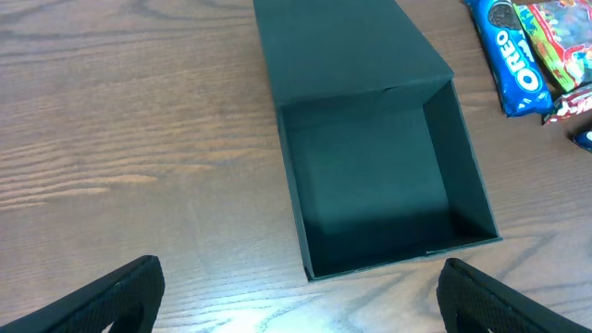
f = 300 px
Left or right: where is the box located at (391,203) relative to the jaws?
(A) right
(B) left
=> A
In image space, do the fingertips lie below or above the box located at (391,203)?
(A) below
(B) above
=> A
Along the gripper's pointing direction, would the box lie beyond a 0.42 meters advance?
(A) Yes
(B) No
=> B
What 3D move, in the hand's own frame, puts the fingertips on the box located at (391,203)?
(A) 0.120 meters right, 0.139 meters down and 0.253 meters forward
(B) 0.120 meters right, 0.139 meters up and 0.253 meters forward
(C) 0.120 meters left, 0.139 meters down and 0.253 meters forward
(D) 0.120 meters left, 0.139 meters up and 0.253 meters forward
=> A
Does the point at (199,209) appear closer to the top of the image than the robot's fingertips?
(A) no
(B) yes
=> B
